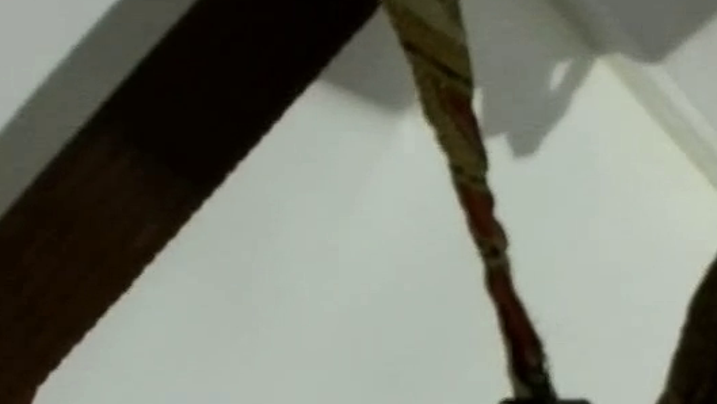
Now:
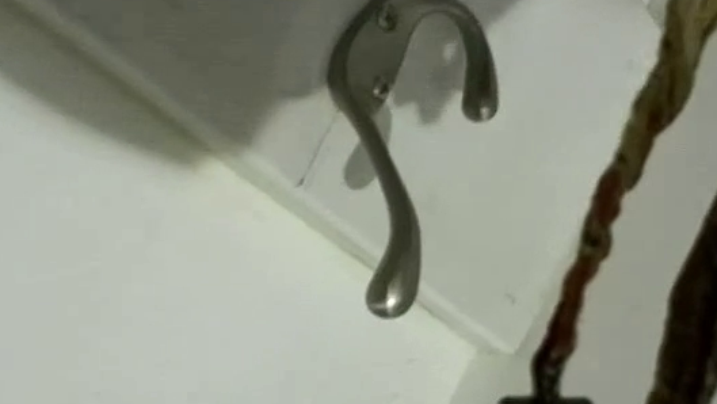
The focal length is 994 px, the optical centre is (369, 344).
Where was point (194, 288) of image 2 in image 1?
[670, 297]
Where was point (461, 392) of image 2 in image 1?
out of view
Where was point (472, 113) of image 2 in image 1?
out of view
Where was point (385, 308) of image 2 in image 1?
out of view
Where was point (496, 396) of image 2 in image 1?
out of view
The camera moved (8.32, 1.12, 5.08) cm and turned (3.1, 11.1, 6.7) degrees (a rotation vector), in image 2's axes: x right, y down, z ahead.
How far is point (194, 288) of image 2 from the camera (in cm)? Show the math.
Same point in image 1: (670, 297)
Lens distortion: small
Corrected for the turn = (670, 297) rotated by (-3.1, -11.1, -6.7) degrees = (465, 329)
Disparity in x = 465 - 194 = 271 px
Pixels from centre = 465 - 369 = 96 px
Depth = (focal length * move right - pixels from centre * move ahead) / disparity = (994 * 8.32 - 96 * 5.08) / 271 = (8270.08 - 487.68) / 271 = 7782.4 / 271 = 28.7 cm
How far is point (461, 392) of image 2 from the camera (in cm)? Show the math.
Same point in image 1: out of view, so can't triangulate
Depth ~ 37.0 cm
